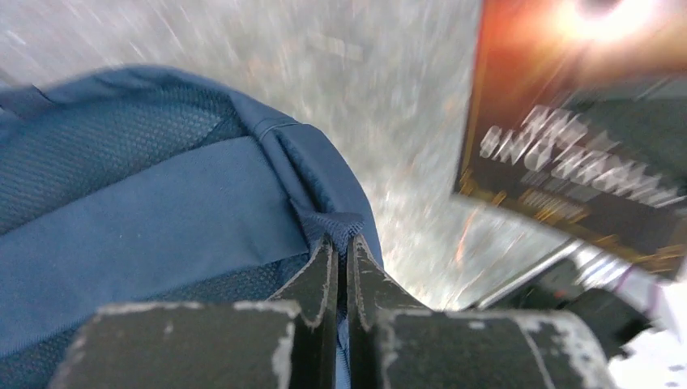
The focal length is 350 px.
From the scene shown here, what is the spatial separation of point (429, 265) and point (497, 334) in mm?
458

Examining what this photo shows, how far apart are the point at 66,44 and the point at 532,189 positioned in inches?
17.97

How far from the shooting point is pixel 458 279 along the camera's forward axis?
486 millimetres

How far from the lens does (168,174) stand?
0.712 feet

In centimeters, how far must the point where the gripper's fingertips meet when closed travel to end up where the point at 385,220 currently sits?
31.0

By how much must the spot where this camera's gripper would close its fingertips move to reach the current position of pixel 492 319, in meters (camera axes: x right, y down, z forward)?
(0.016, -0.007, -0.116)

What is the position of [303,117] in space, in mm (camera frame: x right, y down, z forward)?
(-55, -94, 424)

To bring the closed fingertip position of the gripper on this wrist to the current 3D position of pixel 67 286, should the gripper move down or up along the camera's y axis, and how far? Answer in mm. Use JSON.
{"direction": "down", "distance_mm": 36}

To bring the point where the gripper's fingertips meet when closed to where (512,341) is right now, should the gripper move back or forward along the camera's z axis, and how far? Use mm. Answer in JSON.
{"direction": "back", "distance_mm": 117}

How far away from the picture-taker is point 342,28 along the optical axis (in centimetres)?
43.2

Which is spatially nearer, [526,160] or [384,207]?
[526,160]

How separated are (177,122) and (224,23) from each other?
0.745 ft

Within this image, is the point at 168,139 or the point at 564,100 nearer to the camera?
the point at 564,100

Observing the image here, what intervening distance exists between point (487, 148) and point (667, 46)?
4.12 inches

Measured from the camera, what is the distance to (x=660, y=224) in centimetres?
17.9

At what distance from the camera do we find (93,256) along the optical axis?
0.212m

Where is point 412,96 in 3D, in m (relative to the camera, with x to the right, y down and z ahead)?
(0.084, -0.130, 0.459)

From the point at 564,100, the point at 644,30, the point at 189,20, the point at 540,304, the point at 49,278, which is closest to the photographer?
the point at 644,30

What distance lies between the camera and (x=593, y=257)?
0.537m

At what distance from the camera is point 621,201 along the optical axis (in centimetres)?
18.5

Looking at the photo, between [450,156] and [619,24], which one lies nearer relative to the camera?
[619,24]

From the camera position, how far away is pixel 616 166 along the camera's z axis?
17.7 centimetres

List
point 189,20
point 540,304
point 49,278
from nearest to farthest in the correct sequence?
1. point 49,278
2. point 189,20
3. point 540,304

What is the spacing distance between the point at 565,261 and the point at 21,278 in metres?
0.616

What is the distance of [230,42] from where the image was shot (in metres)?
0.399

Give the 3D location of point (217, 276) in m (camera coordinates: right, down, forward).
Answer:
(-0.076, 0.047, 0.203)
